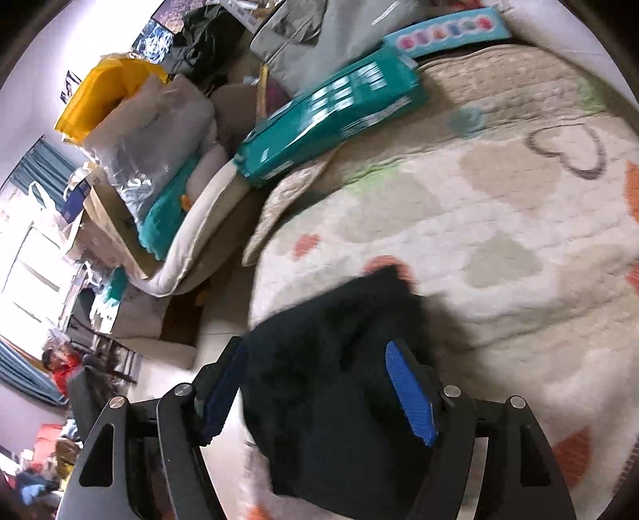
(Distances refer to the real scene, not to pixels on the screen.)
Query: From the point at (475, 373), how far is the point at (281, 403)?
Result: approximately 16.0 centimeters
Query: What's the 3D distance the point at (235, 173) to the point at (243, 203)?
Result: approximately 5.7 centimeters
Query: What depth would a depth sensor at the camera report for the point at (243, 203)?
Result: approximately 42.2 centimeters
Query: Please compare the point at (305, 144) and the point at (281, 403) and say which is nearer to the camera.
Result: the point at (281, 403)
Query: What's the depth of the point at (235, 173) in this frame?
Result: approximately 39.4 centimeters
